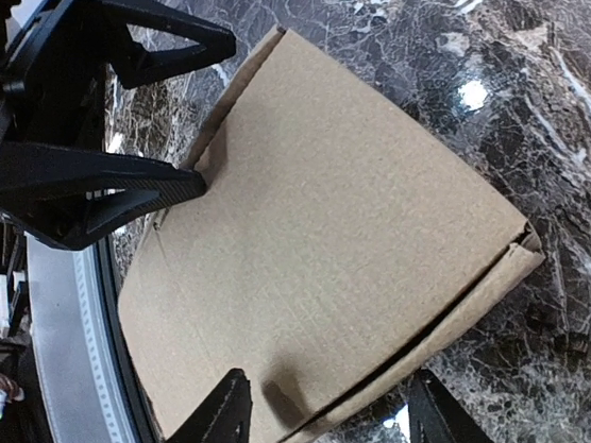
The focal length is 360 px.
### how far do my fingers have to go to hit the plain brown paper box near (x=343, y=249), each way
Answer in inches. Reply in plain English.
Getting the fingertips onto the plain brown paper box requires moving 0.1 inches right, 1.4 inches up and 0.8 inches forward.

